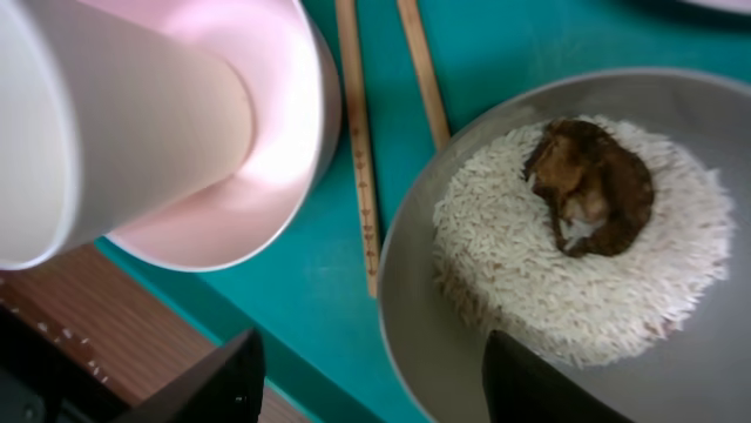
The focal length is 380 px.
Suppose the planner mirrors the frame horizontally. Which side, right or left, holds the grey bowl located at column 684, row 383?
1. right
2. left
2
Compared with panning right, does panning the camera left carry more or less chance of the grey bowl located at column 684, row 383 blocking the middle of the view?
1. more
2. less
2
